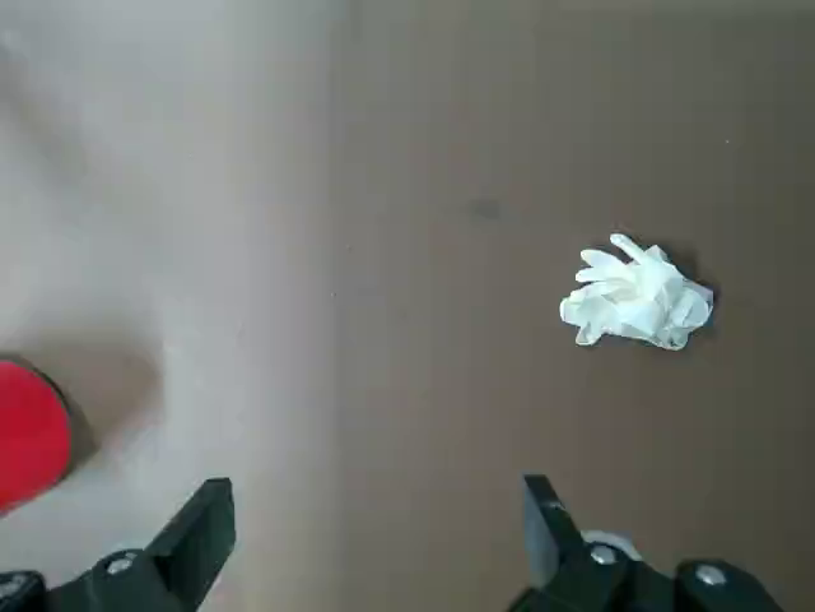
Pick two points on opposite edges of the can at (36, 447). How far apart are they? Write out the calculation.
Physical span ≈ 14.5 cm
Opposite edges: (36, 370), (36, 495)
Span in pixels = 495 − 370 = 125 px
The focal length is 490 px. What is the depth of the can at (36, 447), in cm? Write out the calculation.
Distance = focal length × physical span / span in pixels = 490 × 14.5 / 125 = 56.8 cm
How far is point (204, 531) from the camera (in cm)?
12.1
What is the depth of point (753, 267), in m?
0.56
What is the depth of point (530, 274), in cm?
57.3
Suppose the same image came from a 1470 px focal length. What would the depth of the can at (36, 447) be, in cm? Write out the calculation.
Distance = focal length × physical span / span in pixels = 1470 × 14.5 / 125 = 170.5 cm
